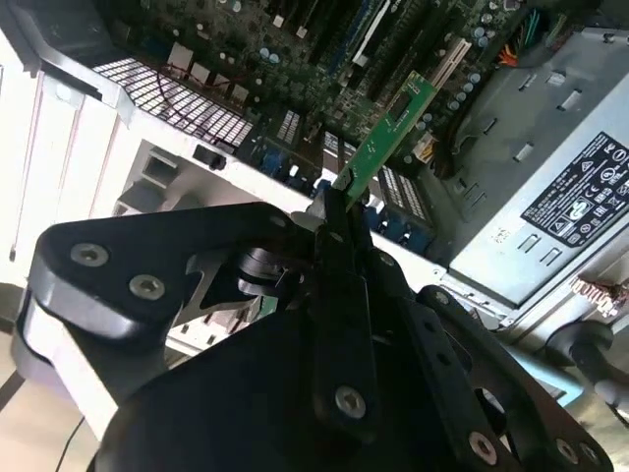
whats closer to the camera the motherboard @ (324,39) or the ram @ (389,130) ram
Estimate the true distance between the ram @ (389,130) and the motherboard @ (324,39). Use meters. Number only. 0.214
